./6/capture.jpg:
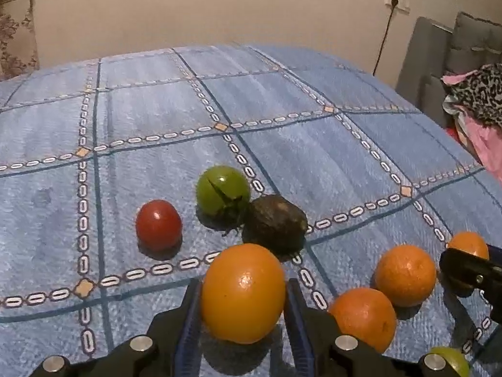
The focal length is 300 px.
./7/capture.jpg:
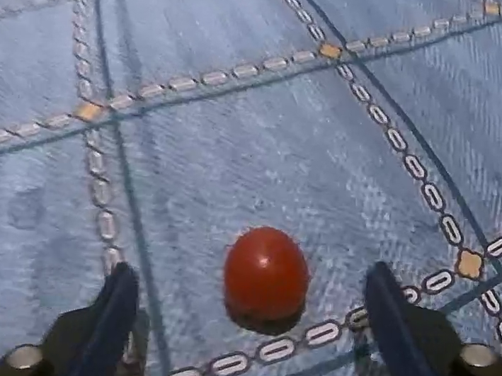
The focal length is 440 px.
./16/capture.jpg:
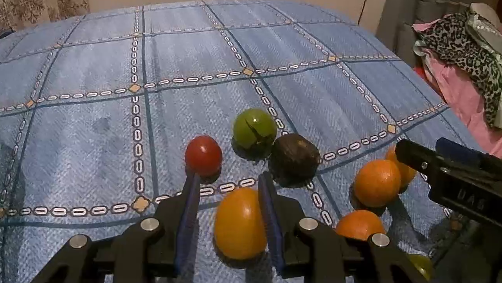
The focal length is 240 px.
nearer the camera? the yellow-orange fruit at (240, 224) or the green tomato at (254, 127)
the yellow-orange fruit

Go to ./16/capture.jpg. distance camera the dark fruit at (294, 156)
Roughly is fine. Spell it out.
seventeen centimetres

